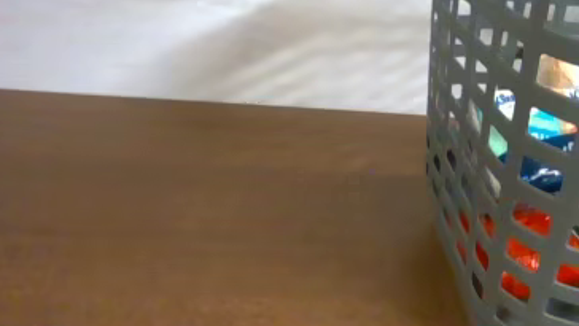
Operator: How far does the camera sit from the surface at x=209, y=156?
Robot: 51.6 centimeters
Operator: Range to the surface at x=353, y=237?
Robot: 40.3 centimeters
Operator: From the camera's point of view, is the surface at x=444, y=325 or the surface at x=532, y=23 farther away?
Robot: The surface at x=444, y=325
